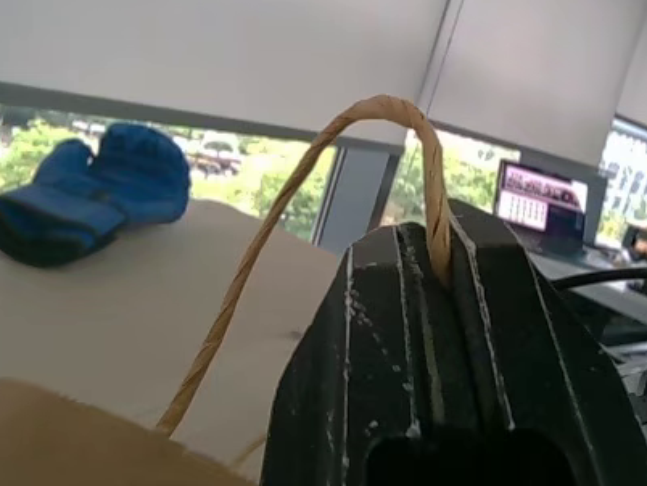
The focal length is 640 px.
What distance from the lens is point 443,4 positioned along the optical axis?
4.982 ft

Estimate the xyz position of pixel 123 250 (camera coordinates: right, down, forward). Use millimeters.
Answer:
(-210, 7, 686)

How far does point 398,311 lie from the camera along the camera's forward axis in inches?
2.66

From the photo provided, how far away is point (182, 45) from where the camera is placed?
102.9 cm

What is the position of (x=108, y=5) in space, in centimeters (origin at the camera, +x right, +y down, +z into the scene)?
(-31.1, -34.5, 91.6)

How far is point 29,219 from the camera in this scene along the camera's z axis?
590mm

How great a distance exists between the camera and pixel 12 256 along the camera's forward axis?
59.0 cm

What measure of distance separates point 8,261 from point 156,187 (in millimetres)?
212

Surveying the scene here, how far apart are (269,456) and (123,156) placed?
740 millimetres

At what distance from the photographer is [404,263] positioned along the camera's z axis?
76 mm

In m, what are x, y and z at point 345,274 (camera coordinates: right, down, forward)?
(0.003, 0.003, 0.073)

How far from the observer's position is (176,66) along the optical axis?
3.387ft

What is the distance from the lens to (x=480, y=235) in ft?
0.248

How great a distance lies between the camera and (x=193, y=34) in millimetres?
1038
